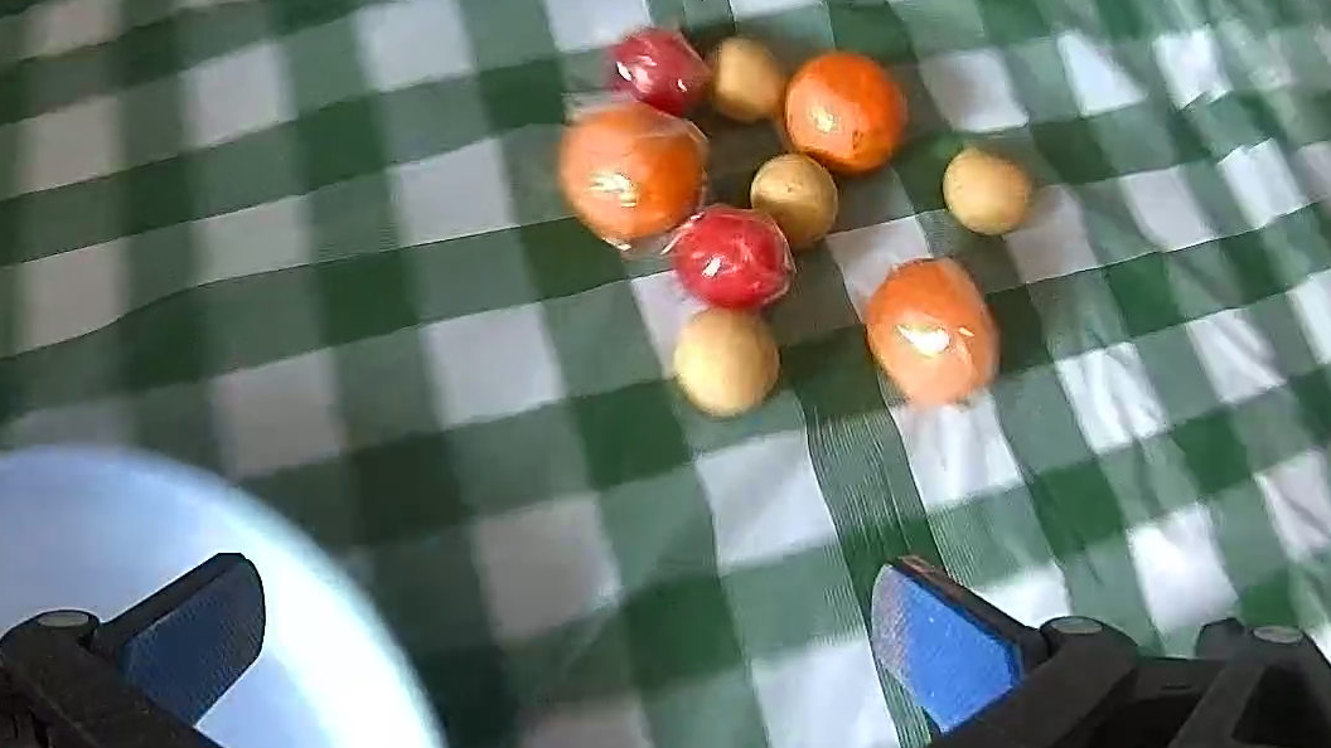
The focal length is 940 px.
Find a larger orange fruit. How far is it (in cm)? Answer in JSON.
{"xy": [842, 108], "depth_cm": 25.9}
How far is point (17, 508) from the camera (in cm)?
20.6
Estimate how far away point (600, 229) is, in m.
0.255
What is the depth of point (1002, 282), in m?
0.264
